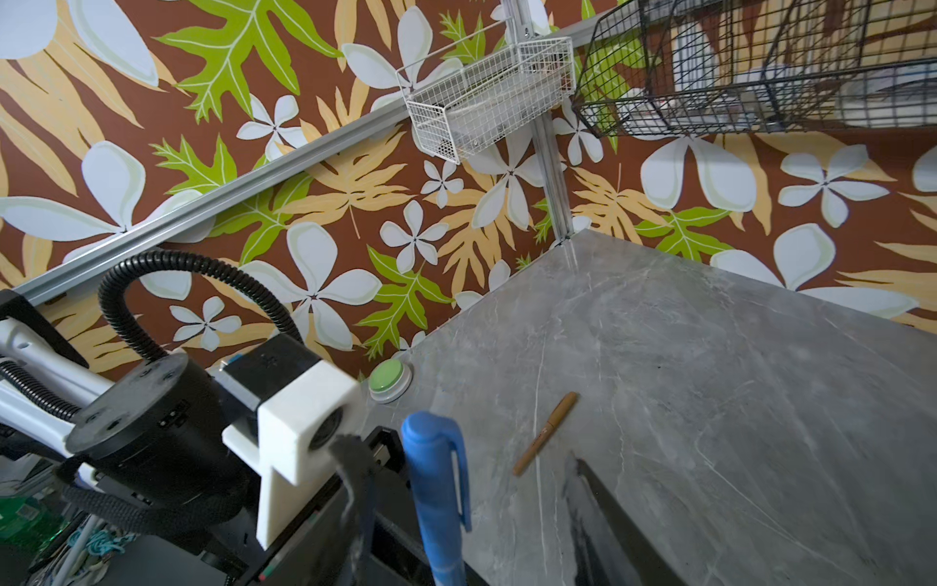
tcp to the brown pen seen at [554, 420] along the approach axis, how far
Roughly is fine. 0.28 m
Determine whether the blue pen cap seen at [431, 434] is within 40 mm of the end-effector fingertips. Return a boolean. true
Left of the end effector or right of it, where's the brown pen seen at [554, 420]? right
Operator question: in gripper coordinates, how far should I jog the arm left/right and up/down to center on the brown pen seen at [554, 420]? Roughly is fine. 0.13 m right, 0.27 m down
